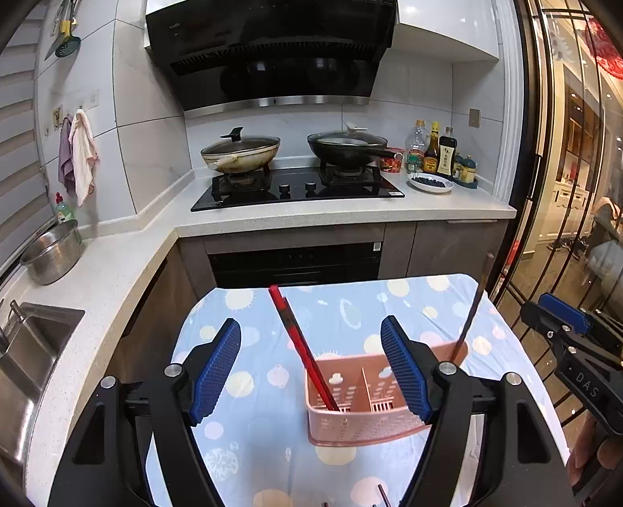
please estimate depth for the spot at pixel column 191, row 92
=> 83.2 centimeters.
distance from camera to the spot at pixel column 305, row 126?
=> 110.0 centimeters.
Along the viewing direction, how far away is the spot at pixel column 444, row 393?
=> 6.3 centimeters.
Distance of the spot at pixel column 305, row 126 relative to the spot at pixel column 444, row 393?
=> 123.5 centimeters.
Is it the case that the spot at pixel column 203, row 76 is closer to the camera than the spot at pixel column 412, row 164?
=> Yes.
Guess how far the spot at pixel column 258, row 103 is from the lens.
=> 97.1 centimeters.
